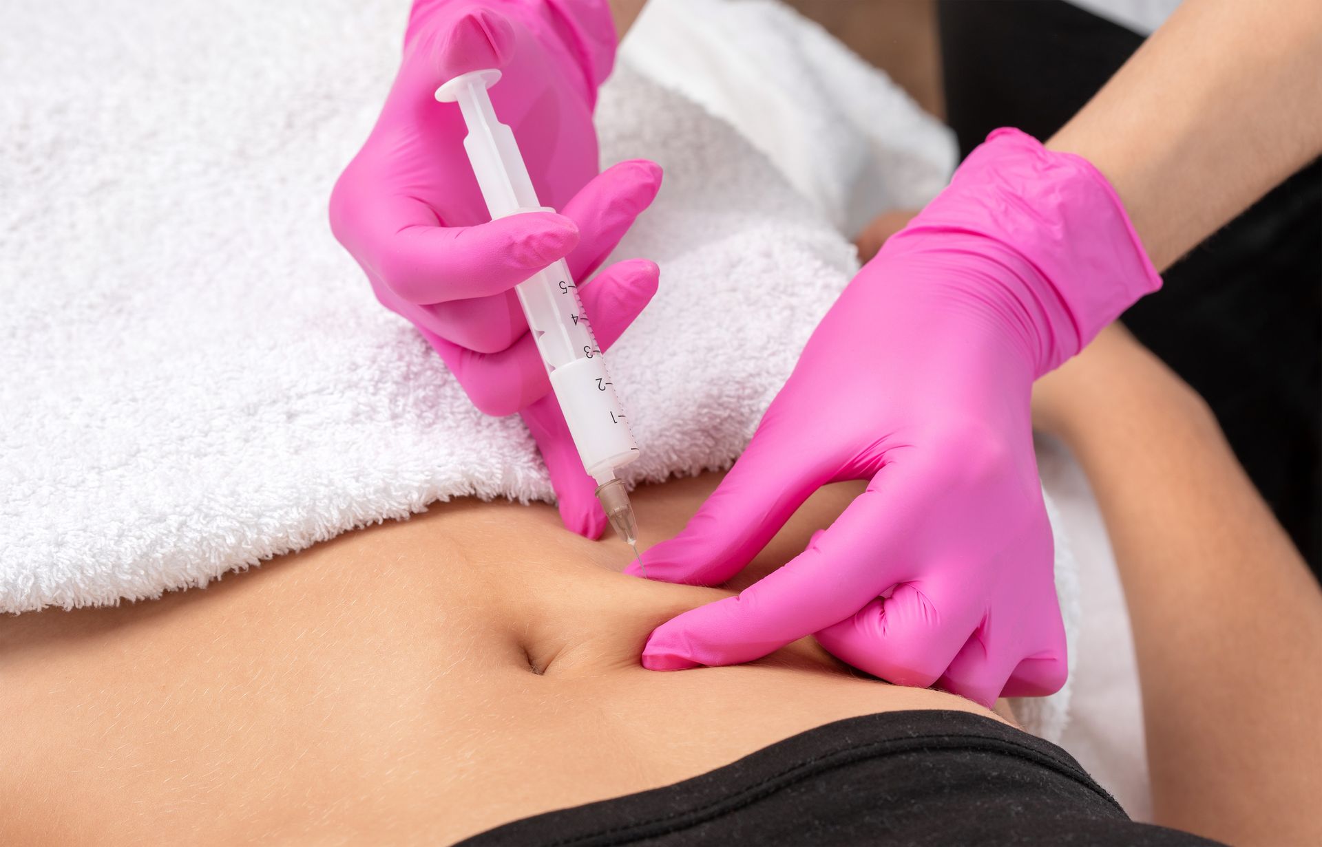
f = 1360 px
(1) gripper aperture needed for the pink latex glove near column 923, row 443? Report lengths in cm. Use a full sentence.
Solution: The real-world width of the pink latex glove near column 923, row 443 is close to 9.7 cm.
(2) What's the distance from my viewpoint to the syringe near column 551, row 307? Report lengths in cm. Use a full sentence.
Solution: The syringe near column 551, row 307 has a depth from the camera of 43.5 cm.
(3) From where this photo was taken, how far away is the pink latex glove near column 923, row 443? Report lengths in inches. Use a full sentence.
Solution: The pink latex glove near column 923, row 443 has a depth from the camera of 16.9 in.
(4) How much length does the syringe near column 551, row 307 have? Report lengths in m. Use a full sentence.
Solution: Measured end to end, the syringe near column 551, row 307 is approximately 0.162 m.
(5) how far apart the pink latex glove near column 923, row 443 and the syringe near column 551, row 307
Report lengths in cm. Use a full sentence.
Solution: As the crow flies, the pink latex glove near column 923, row 443 to the syringe near column 551, row 307 is 12.5 cm.
